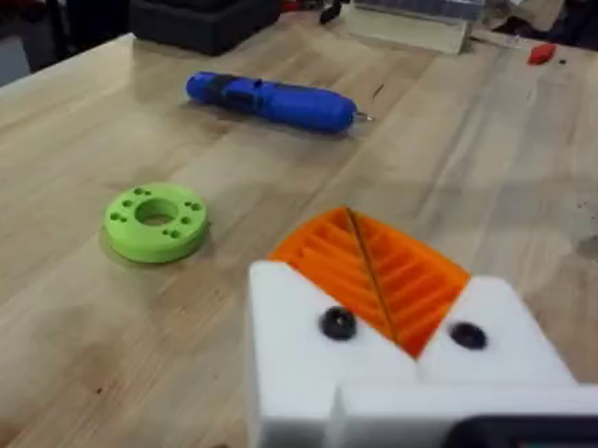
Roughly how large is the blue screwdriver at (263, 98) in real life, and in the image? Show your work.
Real size ≈ 22.5 cm
Endpoints: (187, 83), (369, 120)
Apparent size = sqrt((369 - 187)^2 + (120 - 83)^2) = 186 px
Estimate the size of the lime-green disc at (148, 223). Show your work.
Real size ≈ 8.4 cm
Endpoints: (105, 223), (206, 223)
Apparent size = 206 - 105 = 101 px
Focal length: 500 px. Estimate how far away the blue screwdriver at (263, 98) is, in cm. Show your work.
Distance = focal length * real size / apparent size = 500 * 22.5 / 186 = 60.5 cm
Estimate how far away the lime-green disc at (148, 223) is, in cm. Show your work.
Distance = focal length * real size / apparent size = 500 * 8.4 / 101 = 41.6 cm
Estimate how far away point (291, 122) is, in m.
0.575
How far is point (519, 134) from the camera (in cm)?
57.9
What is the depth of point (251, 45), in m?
0.787
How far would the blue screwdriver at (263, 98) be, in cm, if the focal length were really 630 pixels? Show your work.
Distance = focal length * real size / apparent size = 630 * 22.5 / 186 = 76.2 cm
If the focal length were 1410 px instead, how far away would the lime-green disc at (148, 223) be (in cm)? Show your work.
Distance = focal length * real size / apparent size = 1410 * 8.4 / 101 = 117.3 cm
